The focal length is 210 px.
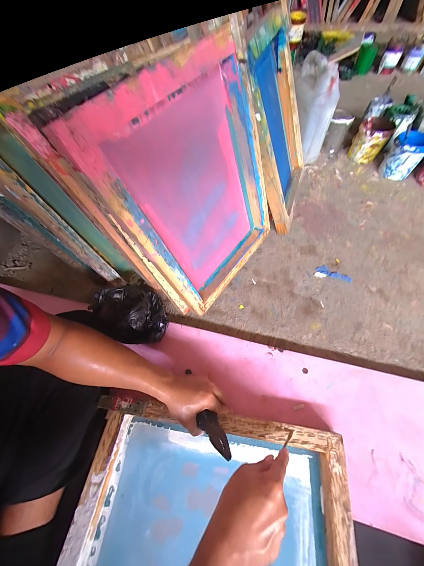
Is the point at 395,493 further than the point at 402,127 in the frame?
No

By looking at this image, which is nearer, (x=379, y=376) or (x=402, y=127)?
(x=379, y=376)

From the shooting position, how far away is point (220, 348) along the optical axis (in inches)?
20.71

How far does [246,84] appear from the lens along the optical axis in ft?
1.322

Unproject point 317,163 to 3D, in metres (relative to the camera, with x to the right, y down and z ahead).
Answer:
(0.463, -0.524, 0.899)

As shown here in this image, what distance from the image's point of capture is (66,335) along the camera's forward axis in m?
0.356

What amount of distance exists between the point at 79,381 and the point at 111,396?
96 millimetres

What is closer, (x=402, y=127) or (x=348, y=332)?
(x=348, y=332)

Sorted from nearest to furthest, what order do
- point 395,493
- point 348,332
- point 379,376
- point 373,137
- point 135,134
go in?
point 135,134 → point 395,493 → point 379,376 → point 348,332 → point 373,137

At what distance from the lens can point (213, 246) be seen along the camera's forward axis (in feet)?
1.860

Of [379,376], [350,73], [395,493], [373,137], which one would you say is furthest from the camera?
[350,73]

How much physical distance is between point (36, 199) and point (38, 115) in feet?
0.611

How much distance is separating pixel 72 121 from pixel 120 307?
447 millimetres

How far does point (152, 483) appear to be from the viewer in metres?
0.408

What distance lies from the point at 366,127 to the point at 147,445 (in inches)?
48.94

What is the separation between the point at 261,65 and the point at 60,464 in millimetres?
997

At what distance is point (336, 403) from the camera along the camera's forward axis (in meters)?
0.452

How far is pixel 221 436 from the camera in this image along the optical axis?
38.5 centimetres

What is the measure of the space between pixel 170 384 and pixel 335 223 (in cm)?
73.9

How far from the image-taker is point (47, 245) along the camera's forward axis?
52.8 cm

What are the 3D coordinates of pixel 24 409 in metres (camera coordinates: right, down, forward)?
(-0.352, 0.237, 0.386)

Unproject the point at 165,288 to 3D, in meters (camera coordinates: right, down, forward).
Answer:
(-0.114, 0.014, 0.506)

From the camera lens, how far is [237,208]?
1.919ft
